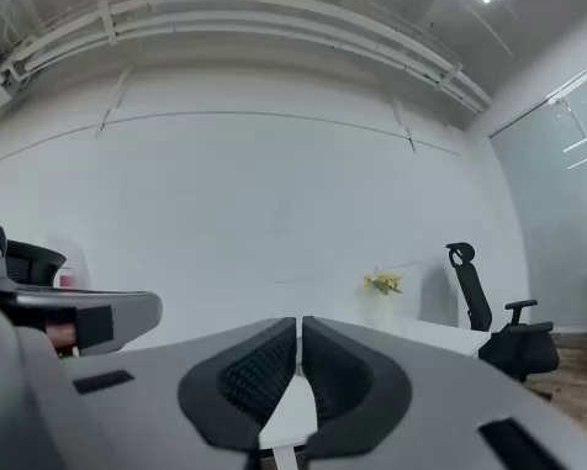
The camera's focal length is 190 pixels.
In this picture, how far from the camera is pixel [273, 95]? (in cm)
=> 113.5 cm
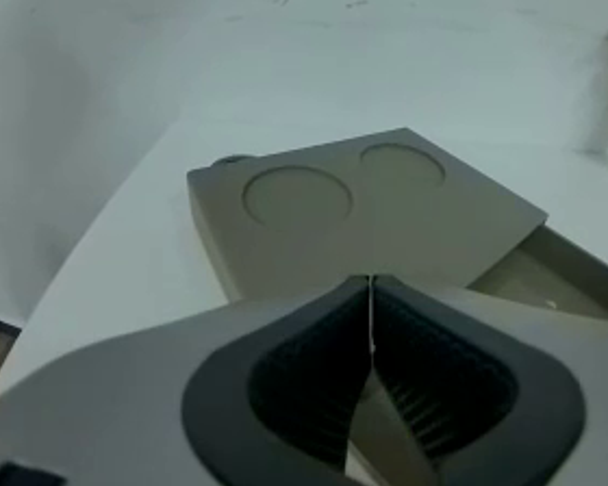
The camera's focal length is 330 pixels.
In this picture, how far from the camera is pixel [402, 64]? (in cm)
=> 32.8 cm
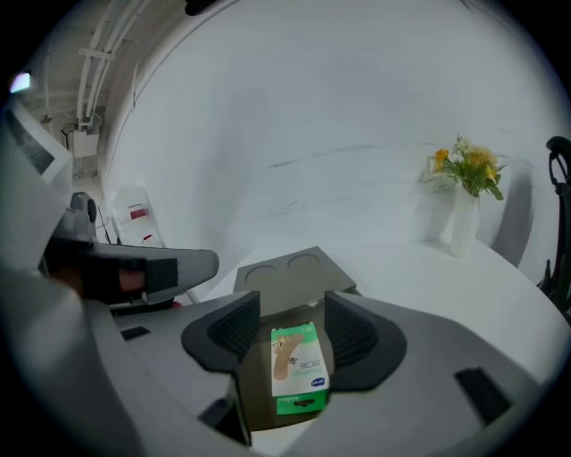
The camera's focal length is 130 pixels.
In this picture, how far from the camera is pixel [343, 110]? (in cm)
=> 27.9 cm
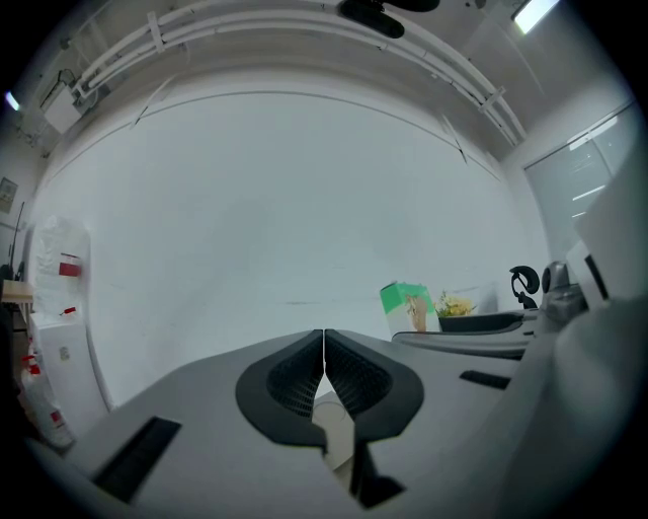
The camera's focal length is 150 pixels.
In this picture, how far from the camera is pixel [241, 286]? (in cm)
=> 40.0 cm
